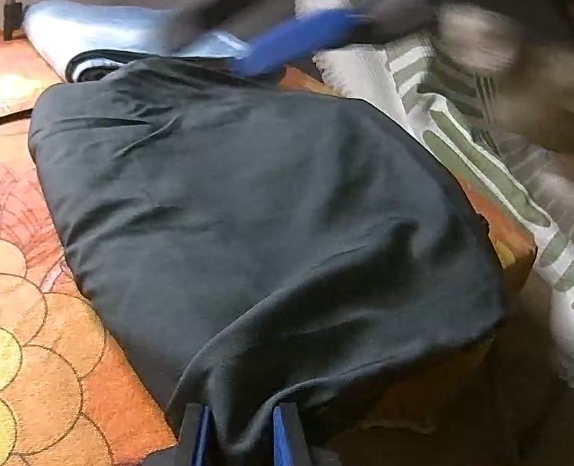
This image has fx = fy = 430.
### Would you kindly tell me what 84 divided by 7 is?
84 divided by 7 is 12.

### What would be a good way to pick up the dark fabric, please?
Pinch a loose fold and lift gently.

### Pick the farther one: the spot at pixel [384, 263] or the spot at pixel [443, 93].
the spot at pixel [443, 93]

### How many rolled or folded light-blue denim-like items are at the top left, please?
Just one.

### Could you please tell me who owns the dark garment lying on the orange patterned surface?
I'm afraid the photo can't tell me who owns it.

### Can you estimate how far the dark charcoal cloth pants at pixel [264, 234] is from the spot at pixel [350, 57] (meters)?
0.556 metres

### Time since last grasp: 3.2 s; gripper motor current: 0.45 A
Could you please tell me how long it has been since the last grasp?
It has been 3.2 s since the last grasp.

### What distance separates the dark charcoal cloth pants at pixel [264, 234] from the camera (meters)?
0.195 metres

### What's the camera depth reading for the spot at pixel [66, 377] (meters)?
0.130 metres

